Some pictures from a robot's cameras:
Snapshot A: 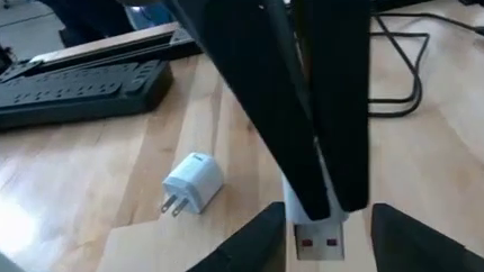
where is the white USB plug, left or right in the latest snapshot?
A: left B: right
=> B
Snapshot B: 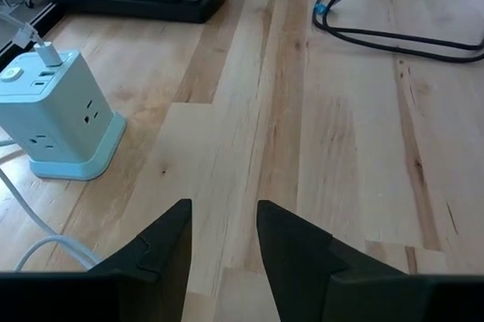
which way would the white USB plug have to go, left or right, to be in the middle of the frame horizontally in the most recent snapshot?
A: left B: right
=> B
